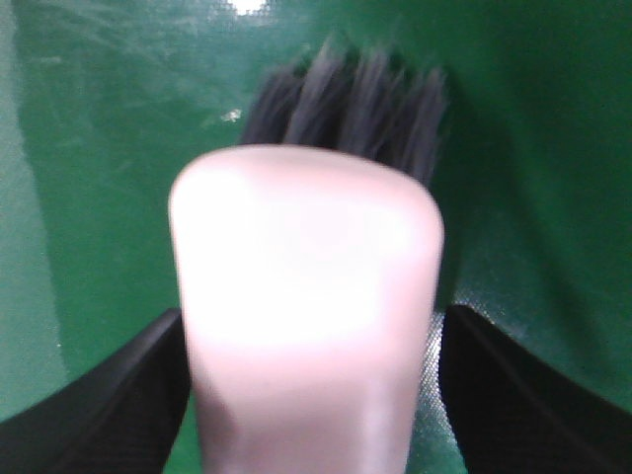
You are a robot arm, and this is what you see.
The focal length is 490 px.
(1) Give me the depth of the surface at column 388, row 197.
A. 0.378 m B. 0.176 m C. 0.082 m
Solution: C
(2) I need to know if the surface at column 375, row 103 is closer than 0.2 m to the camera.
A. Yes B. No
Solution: A
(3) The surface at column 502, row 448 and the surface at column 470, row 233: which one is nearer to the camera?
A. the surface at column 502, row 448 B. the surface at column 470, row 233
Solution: A
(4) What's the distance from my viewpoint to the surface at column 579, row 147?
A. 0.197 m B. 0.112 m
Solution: B
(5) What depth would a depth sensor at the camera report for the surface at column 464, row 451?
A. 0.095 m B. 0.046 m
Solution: A
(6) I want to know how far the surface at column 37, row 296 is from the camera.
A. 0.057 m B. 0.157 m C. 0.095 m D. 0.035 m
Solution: B
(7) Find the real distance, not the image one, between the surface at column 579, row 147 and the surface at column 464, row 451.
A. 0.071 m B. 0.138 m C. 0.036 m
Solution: A
